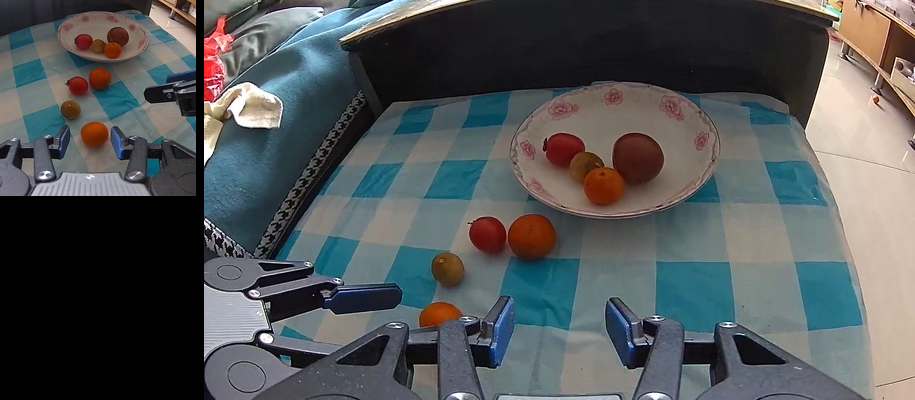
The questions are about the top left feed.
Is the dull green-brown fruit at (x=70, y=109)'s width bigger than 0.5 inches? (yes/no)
Yes.
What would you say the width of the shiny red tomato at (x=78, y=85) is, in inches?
1.1
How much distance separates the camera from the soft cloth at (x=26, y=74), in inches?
10.2
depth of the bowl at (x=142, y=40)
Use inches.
11.3
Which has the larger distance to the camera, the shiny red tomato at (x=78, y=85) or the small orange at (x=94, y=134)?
shiny red tomato
